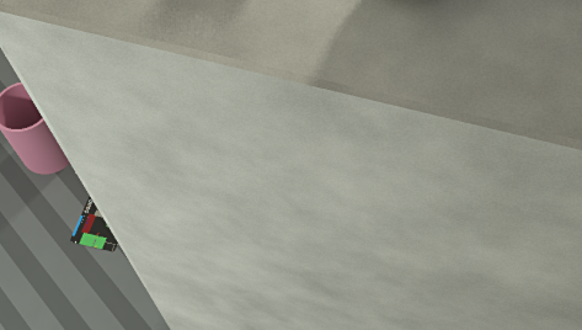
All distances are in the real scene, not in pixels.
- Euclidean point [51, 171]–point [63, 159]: 22 mm
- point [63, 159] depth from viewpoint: 926 mm
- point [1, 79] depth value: 1011 mm
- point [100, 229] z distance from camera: 890 mm
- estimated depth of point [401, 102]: 297 mm
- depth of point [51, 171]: 931 mm
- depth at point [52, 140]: 892 mm
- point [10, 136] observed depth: 868 mm
